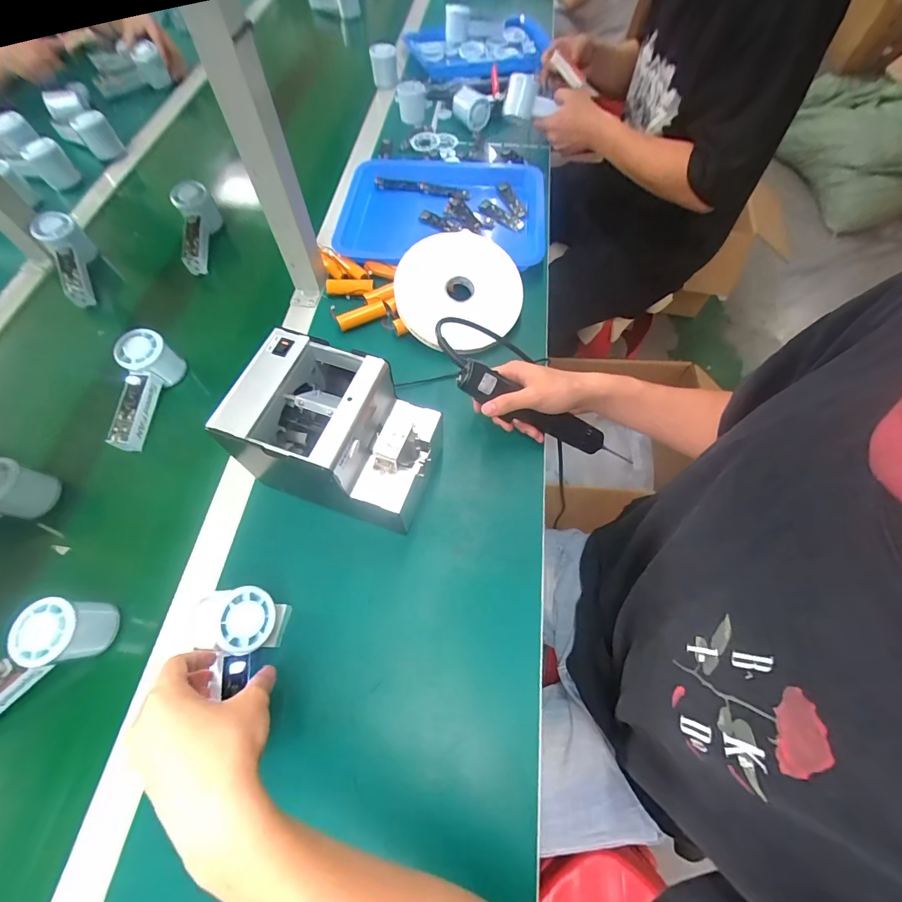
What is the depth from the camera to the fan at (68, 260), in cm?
61.9
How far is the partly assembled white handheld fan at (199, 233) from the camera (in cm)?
65.4
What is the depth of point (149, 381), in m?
0.488
